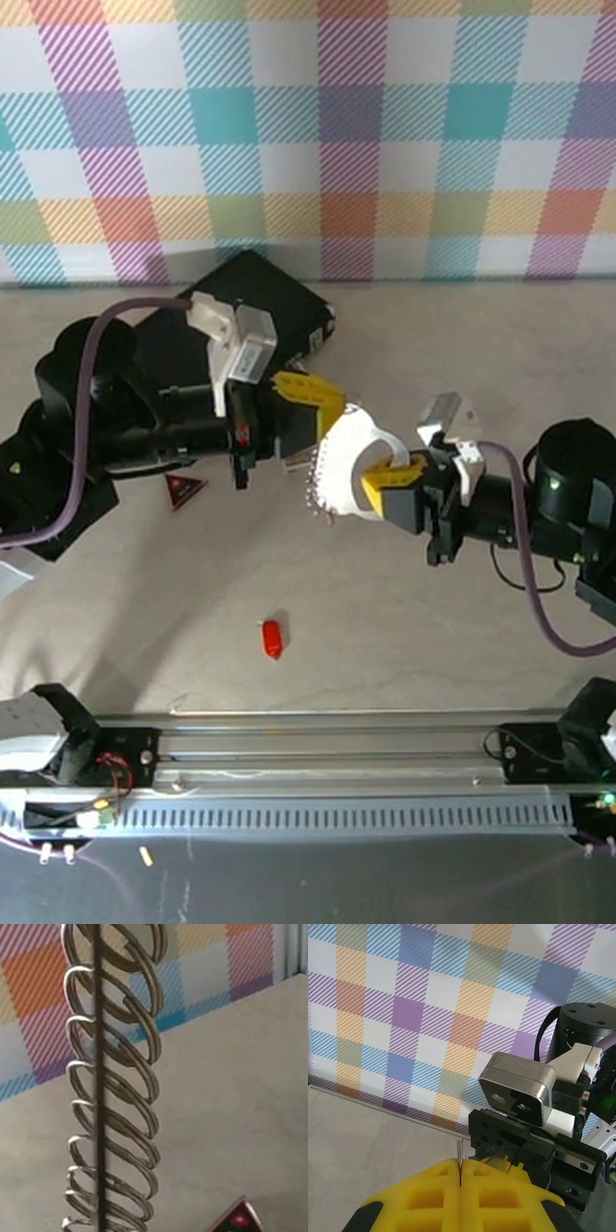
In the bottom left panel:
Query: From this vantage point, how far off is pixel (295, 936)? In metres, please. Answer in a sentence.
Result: From the viewpoint of this photo, pixel (295, 936) is 0.951 metres away.
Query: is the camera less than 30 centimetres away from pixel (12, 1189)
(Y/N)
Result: N.
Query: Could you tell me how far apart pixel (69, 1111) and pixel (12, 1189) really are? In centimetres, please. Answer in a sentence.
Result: distance from pixel (69, 1111) to pixel (12, 1189) is roughly 13.9 centimetres
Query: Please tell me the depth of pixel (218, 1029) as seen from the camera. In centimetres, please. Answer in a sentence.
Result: Seen from the camera, pixel (218, 1029) lies at a depth of 83.8 centimetres.
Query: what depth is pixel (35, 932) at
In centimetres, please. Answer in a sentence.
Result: The depth of pixel (35, 932) is 74.2 centimetres.
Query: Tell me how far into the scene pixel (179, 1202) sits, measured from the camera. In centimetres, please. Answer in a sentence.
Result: The z-distance from the camera to pixel (179, 1202) is 57.8 centimetres.
